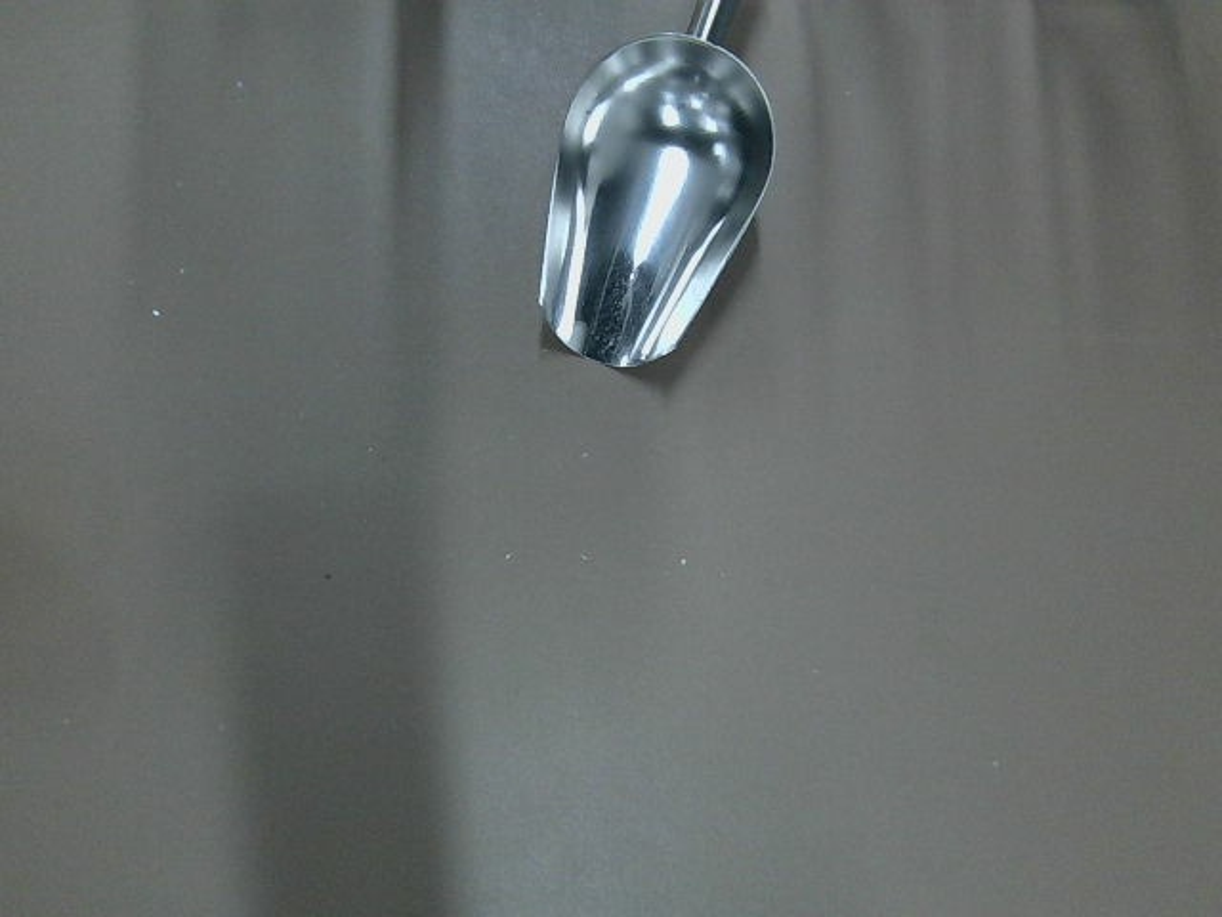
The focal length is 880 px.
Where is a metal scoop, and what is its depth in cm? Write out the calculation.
Position in the image: (659, 201)
Endpoints: (557, 164), (760, 198)
Size in pixels = sqrt((760 - 557)^2 + (198 - 164)^2) = 206 px
Real size: about 9.4 cm
Distance from the camera = focal length * real size / size in pixels = 880 * 9.4 / 206 = 40.2 cm
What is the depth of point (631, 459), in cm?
42.3
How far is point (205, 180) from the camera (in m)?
0.423
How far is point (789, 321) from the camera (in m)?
0.433
